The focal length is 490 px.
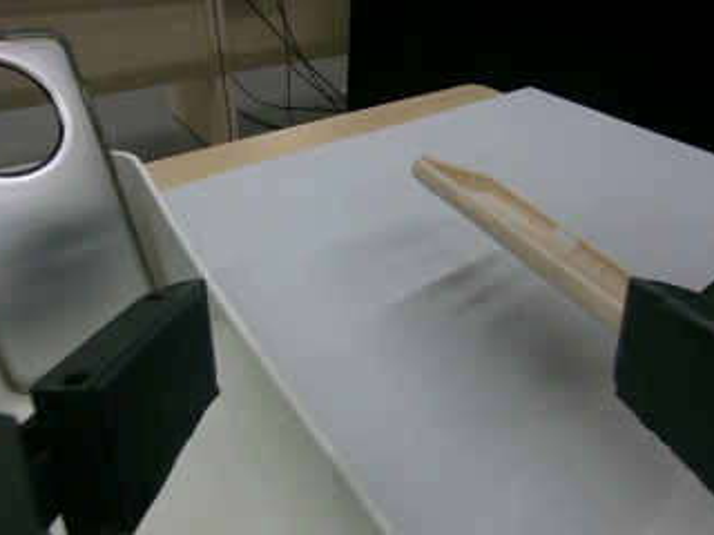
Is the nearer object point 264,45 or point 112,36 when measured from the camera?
point 112,36

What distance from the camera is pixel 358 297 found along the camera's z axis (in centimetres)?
32.4

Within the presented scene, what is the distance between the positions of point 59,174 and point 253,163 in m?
0.22

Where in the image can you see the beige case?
(518, 224)

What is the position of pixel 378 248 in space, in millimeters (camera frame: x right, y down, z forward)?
(16, -14, 367)

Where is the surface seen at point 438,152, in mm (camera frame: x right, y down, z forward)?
(84, -117, 491)

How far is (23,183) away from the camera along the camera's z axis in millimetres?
236

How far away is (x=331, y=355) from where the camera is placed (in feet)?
0.93

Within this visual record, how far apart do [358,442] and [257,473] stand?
0.163 feet

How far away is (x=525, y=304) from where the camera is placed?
32.4 cm

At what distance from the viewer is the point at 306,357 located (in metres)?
0.28

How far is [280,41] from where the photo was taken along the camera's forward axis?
5.488ft

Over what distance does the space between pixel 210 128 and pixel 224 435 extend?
1785mm

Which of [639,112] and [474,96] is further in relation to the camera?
[639,112]

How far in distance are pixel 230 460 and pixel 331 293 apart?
0.425 feet

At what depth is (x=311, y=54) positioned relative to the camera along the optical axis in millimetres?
1757

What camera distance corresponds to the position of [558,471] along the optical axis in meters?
0.23

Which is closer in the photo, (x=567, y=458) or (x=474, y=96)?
(x=567, y=458)
